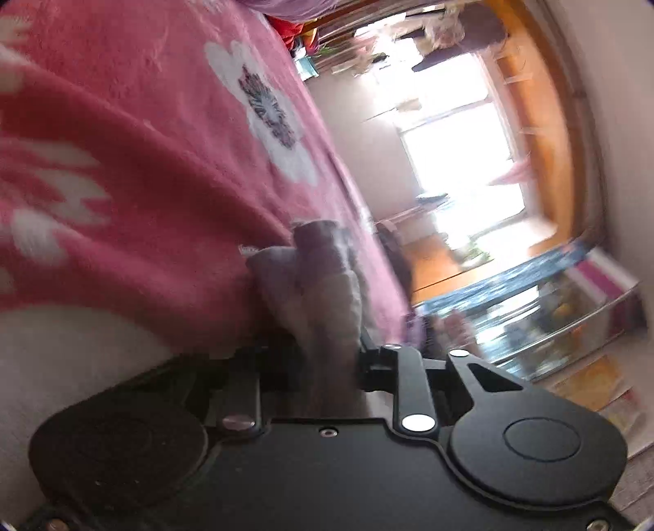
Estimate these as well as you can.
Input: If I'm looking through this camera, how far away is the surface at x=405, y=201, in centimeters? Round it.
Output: The depth is 318 cm.
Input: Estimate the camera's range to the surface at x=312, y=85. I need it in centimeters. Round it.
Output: The depth is 269 cm.
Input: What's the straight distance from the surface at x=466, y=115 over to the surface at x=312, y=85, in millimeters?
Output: Close to 1631 mm.
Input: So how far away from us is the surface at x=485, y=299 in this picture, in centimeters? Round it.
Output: Roughly 189 cm.
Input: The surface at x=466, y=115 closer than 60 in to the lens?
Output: no
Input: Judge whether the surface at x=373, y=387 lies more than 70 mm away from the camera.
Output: yes
